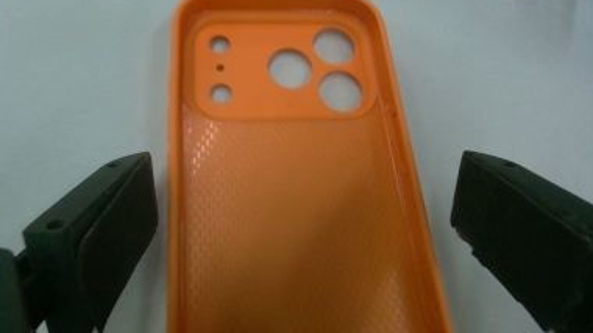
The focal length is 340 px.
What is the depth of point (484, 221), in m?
0.081
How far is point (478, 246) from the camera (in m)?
0.083
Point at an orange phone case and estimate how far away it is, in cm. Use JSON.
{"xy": [292, 185], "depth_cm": 11.2}
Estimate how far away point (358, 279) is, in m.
0.104
